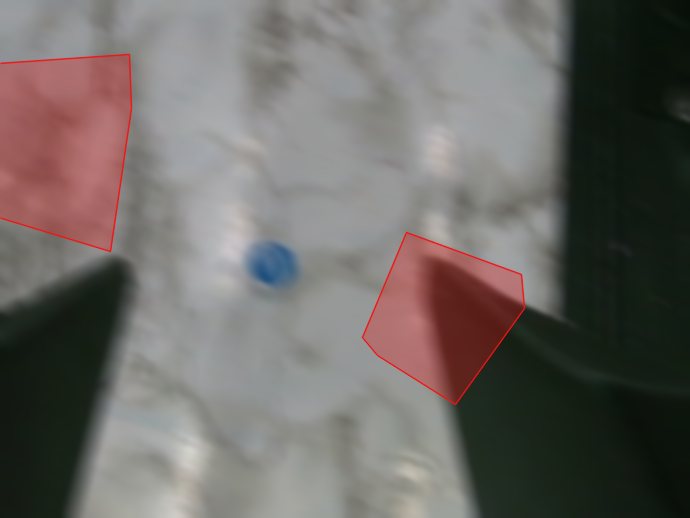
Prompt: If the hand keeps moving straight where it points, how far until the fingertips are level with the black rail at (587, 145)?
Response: 176 mm

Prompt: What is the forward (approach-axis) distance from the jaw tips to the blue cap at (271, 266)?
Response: 83 mm

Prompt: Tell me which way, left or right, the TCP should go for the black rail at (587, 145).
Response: right

